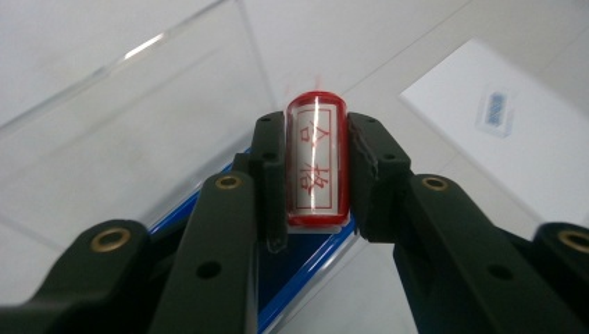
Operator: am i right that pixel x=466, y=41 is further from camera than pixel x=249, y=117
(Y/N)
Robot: Y
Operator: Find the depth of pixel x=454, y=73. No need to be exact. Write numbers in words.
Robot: Ten inches
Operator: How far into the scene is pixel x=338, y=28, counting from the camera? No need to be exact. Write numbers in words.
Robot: Ten inches
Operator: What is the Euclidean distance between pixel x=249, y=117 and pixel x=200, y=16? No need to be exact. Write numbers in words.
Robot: Four inches
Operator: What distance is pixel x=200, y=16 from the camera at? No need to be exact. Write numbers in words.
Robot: Ten inches
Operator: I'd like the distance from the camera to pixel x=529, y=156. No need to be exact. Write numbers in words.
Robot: Nine inches
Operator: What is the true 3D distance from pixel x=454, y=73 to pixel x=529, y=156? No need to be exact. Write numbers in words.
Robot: Three inches
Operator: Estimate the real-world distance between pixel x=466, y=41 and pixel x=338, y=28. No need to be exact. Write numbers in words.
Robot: Five inches
